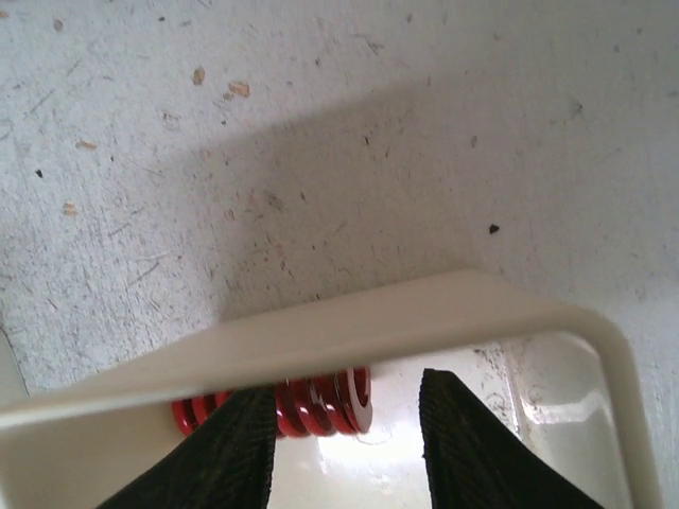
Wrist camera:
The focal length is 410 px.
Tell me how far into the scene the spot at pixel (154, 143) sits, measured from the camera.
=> 137 millimeters or so.
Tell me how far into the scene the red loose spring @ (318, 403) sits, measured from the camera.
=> 103 millimeters or so.
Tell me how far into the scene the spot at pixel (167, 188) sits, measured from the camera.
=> 138 millimeters or so.
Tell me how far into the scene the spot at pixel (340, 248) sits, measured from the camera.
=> 129 millimeters or so.
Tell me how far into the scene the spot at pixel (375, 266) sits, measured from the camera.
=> 127 millimeters or so.
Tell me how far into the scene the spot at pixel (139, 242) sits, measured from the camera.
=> 143 millimeters or so.
